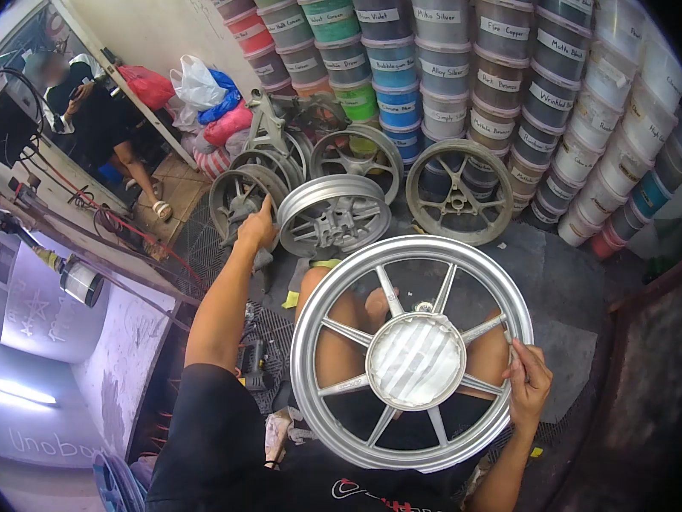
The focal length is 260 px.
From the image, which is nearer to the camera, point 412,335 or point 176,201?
point 412,335

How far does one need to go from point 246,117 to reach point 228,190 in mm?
417

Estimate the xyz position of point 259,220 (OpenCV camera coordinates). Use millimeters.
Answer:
(-168, -74, 522)

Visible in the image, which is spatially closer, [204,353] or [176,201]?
[204,353]

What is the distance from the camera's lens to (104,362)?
73.6 centimetres

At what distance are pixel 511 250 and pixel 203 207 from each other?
61.53 inches

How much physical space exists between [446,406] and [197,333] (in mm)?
401

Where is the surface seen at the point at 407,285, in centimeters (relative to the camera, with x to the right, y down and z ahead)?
(24.2, 10.8, 93.0)

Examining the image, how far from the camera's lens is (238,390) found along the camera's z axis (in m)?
0.27

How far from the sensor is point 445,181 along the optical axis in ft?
2.96

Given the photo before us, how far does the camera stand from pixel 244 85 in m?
0.91

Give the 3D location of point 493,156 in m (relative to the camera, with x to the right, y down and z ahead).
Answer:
(0.480, -0.306, 0.675)

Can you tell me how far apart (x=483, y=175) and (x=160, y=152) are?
2.39 meters

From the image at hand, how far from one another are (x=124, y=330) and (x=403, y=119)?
4.545ft

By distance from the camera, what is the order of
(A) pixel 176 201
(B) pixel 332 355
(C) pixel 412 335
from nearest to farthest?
(C) pixel 412 335
(B) pixel 332 355
(A) pixel 176 201

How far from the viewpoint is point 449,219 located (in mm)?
1051

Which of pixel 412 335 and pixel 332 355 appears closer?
pixel 412 335

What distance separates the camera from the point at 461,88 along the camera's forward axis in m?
0.59

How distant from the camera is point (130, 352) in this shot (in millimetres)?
724

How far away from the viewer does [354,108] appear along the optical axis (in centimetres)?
82.3

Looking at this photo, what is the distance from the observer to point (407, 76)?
0.64 meters

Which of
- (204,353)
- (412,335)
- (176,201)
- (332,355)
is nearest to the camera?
(204,353)

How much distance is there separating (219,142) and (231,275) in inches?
44.94
